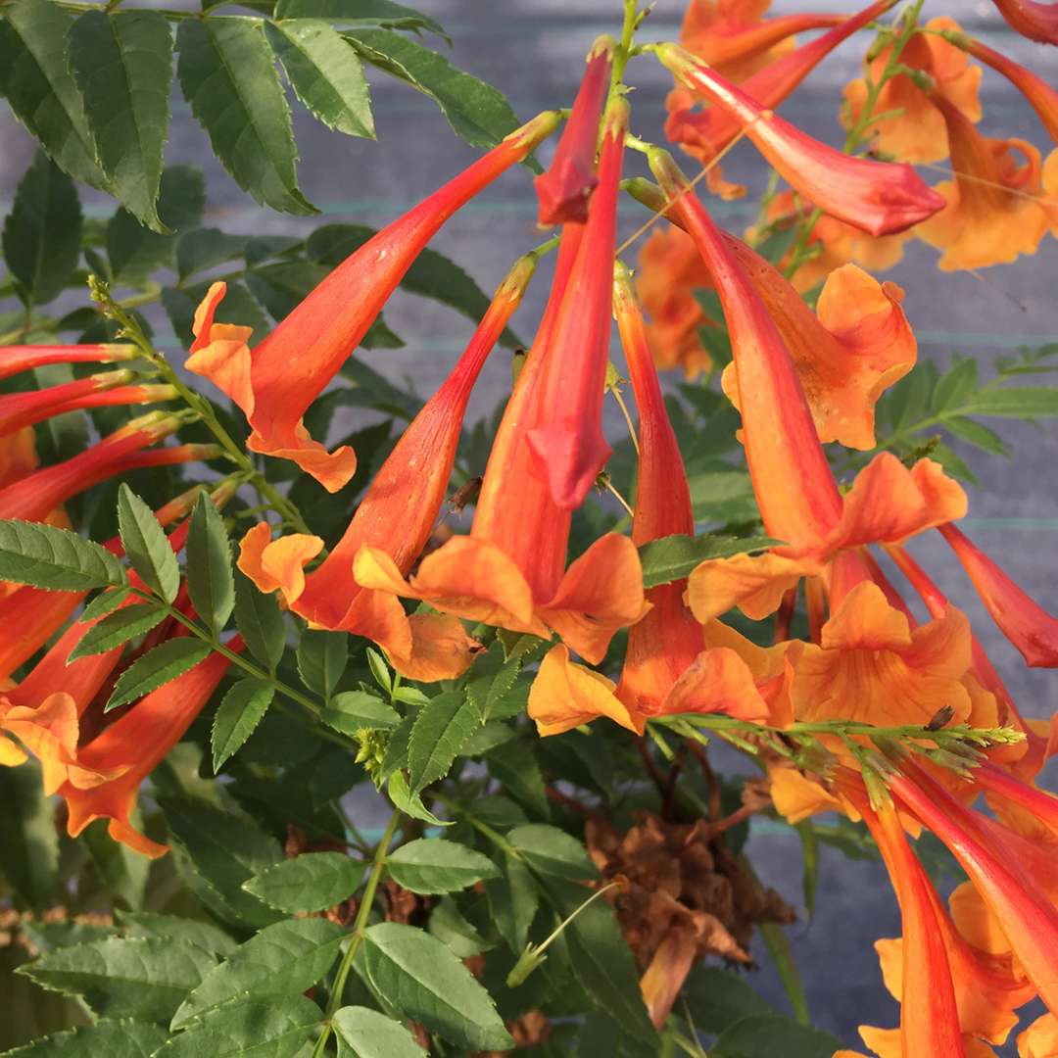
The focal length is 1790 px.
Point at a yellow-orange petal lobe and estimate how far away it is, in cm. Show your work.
Position in the image: (882, 665)
Edge pixels: (794, 674), (970, 657)
Span in the image = sqrt((970 - 794)**2 + (674 - 657)**2) = 177 px
True span ~ 2.2 cm
Depth = focal length * true span / span in the image = 1790 * 2.2 / 177 = 22.2 cm
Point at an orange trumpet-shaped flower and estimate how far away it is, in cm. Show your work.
Position in the image: (525, 534)
Edge pixels: (521, 630), (566, 226)
Span in the image = sqrt((566 - 521)**2 + (630 - 226)**2) = 406 px
True span ~ 4.5 cm
Depth = focal length * true span / span in the image = 1790 * 4.5 / 406 = 19.8 cm
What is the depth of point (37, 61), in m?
0.23
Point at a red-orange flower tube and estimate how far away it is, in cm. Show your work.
Position in the image: (655, 519)
Edge pixels: (623, 268), (658, 706)
Span in the image = sqrt((658 - 623)**2 + (706 - 268)**2) = 439 px
True span ~ 5.4 cm
Depth = focal length * true span / span in the image = 1790 * 5.4 / 439 = 22.0 cm
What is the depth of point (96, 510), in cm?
27.1
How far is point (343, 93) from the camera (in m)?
0.22
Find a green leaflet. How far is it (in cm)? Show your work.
Position in the image: (126, 100)
Edge pixels: (116, 13), (147, 226)
Span in the image = sqrt((147 - 116)**2 + (226 - 13)**2) = 215 px
True span ~ 2.7 cm
Depth = focal length * true span / span in the image = 1790 * 2.7 / 215 = 22.5 cm
